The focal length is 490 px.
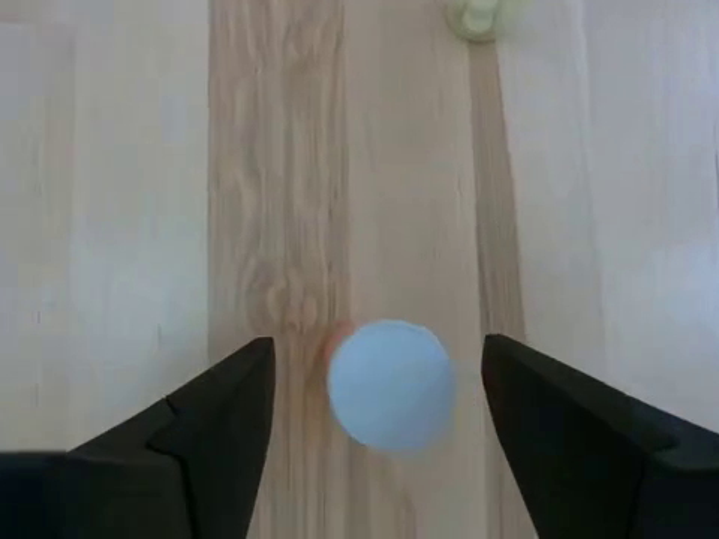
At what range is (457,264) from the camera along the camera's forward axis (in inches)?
6.61

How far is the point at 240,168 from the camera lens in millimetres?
161

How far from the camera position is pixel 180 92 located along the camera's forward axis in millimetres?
160

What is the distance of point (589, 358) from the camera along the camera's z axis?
17.1 centimetres

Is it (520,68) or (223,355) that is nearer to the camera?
(223,355)

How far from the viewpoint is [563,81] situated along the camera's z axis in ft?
0.586

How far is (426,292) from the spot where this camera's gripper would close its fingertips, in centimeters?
6.0

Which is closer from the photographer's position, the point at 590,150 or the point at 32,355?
the point at 32,355

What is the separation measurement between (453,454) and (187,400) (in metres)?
0.115

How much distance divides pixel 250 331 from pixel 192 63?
0.304ft

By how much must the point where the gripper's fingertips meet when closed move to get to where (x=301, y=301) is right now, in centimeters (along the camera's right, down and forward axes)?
(-2.4, -1.0, 5.0)

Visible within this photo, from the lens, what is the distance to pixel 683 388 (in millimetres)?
175

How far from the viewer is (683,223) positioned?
0.590 feet

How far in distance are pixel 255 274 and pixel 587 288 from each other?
115 mm

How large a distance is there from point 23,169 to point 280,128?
0.085 meters

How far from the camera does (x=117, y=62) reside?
158 millimetres

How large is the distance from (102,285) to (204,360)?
0.041 metres

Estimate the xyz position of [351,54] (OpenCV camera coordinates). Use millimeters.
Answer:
(-3, -75, 169)

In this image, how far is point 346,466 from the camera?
15.8cm

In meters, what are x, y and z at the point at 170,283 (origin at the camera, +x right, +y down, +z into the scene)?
(-0.062, 0.005, 0.155)

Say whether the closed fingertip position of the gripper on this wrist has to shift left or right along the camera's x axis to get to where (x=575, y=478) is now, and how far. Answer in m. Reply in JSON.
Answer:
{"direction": "right", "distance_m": 0.028}

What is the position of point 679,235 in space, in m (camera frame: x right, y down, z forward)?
(0.115, -0.012, 0.179)

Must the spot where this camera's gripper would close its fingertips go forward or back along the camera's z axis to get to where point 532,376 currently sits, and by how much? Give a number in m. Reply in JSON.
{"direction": "back", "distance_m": 0.025}

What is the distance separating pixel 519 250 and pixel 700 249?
0.068 meters
